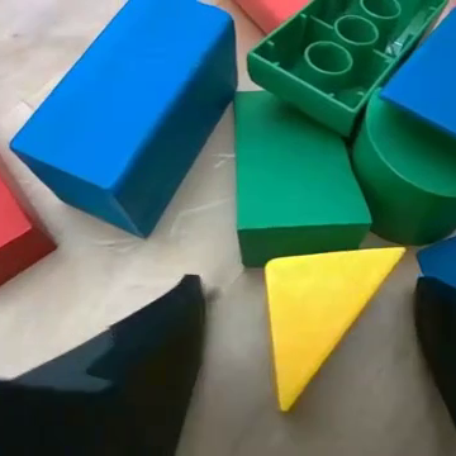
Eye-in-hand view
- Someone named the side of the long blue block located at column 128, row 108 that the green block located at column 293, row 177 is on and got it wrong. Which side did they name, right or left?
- left
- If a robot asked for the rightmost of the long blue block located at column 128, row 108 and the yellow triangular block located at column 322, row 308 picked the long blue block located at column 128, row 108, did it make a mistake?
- yes
